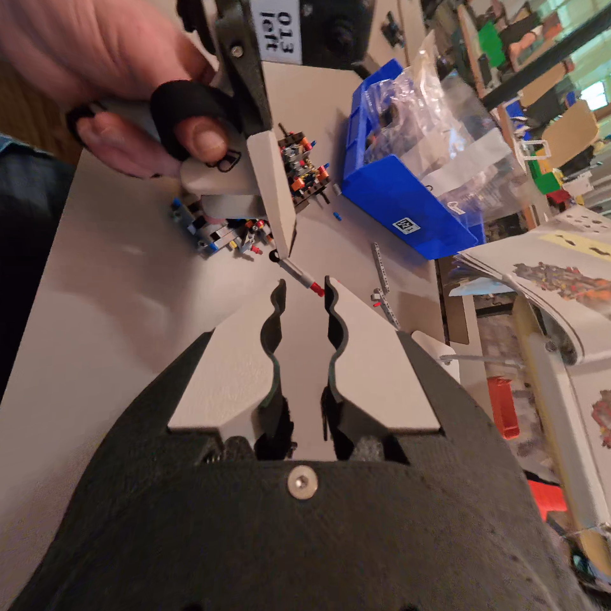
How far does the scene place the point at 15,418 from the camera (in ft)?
0.524

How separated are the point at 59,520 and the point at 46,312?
0.134 metres

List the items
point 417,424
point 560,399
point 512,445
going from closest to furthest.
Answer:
point 417,424, point 560,399, point 512,445

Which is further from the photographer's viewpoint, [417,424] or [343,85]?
[343,85]

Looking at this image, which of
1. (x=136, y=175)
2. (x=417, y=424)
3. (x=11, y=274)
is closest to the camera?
(x=417, y=424)

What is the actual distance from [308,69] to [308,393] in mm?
518

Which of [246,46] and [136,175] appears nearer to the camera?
[246,46]

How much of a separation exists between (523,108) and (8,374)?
2.805 metres

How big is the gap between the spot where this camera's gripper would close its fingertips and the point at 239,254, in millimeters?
151

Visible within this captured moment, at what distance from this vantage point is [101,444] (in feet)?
0.190

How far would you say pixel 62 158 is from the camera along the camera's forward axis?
598 millimetres

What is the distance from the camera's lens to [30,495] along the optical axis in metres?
0.157

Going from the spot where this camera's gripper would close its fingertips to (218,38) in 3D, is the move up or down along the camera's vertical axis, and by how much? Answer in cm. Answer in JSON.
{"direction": "up", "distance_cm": 11.4}

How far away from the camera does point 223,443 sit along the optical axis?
0.062 metres

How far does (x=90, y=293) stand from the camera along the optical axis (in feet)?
0.639

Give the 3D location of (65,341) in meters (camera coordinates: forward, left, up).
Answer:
(0.181, 0.169, -0.025)

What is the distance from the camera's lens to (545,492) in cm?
229.9

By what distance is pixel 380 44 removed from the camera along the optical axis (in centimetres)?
65.6

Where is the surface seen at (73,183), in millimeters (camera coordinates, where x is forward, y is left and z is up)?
(203, 184, 97)

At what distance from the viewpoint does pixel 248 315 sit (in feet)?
0.335

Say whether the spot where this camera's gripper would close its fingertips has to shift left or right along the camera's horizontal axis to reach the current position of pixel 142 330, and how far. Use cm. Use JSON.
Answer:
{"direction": "left", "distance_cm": 13.4}

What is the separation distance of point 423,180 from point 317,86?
0.253 m

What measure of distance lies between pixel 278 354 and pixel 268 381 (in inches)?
8.24

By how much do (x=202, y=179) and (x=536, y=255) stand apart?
423 mm

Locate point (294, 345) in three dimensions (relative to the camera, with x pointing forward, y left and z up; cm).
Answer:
(29.5, 1.3, -4.6)

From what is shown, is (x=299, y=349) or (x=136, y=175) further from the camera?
(x=299, y=349)

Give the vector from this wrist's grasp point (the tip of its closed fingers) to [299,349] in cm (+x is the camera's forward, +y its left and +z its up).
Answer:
(14.6, 0.7, -6.6)
